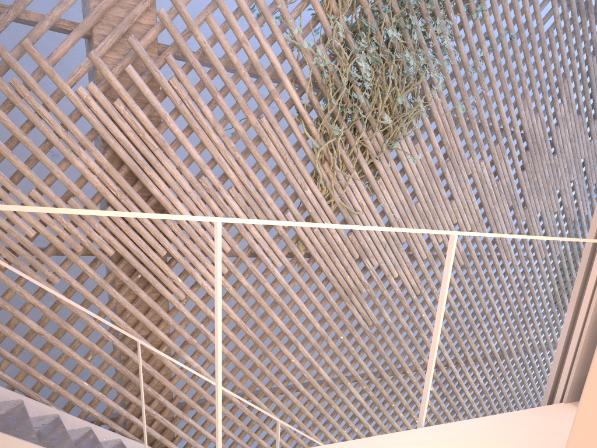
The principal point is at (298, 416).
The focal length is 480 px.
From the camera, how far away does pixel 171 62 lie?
1877 millimetres

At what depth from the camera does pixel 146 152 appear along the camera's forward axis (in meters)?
1.94

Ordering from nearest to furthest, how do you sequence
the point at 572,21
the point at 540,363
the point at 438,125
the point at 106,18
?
the point at 106,18, the point at 438,125, the point at 572,21, the point at 540,363

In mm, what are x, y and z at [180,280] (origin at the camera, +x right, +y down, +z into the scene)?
(-542, -628, 2204)

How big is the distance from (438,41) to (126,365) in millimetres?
2325

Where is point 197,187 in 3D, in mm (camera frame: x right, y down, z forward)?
(-443, -1004, 2100)

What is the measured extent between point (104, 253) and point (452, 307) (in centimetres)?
229

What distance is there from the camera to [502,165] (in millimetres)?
3098

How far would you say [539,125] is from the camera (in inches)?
124

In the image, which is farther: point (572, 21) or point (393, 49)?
point (572, 21)

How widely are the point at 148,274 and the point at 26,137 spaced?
0.63m

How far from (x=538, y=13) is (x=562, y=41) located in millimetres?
309

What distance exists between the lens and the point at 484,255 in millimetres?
3310

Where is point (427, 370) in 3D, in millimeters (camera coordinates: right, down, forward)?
(332, -120, 1233)

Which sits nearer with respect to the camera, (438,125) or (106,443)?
(106,443)

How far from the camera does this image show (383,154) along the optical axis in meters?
2.59

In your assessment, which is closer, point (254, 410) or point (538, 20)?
point (538, 20)

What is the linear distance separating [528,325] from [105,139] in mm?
3351

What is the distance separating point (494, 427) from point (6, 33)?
11.2 ft

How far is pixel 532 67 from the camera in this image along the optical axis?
293 centimetres

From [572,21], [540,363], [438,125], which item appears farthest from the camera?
[540,363]

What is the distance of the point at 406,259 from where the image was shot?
2.93m

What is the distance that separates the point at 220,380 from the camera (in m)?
0.96
